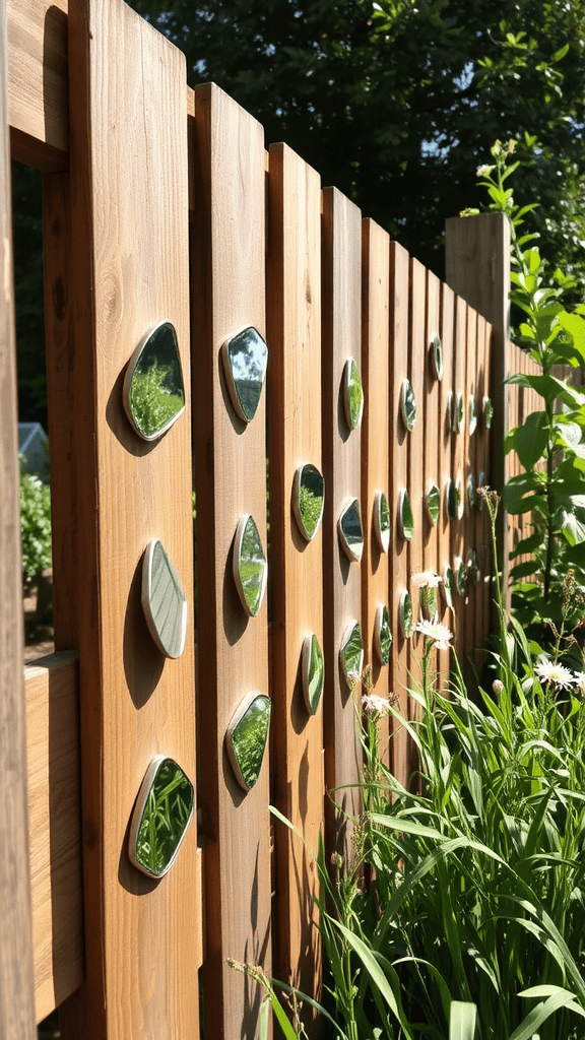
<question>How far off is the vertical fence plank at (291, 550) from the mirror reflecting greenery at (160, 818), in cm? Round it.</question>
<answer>about 62cm</answer>
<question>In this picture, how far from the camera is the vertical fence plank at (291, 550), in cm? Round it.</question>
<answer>about 219cm</answer>
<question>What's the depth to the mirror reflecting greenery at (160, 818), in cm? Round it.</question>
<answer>about 170cm</answer>
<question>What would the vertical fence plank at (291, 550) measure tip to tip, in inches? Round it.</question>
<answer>about 57in</answer>
